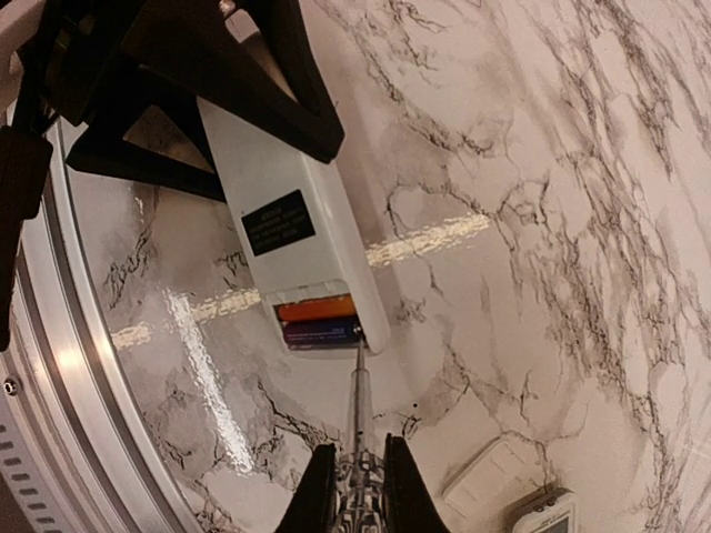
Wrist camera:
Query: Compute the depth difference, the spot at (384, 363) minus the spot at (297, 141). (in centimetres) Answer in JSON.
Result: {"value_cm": 6.6}
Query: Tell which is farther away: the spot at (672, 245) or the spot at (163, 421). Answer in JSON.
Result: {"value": "spot at (672, 245)"}
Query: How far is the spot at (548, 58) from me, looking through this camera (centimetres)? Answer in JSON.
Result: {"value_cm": 20.0}
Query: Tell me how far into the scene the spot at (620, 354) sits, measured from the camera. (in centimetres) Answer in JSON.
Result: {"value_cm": 20.7}
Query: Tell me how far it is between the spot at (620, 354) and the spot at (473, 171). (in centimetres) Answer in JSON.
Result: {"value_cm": 16.1}
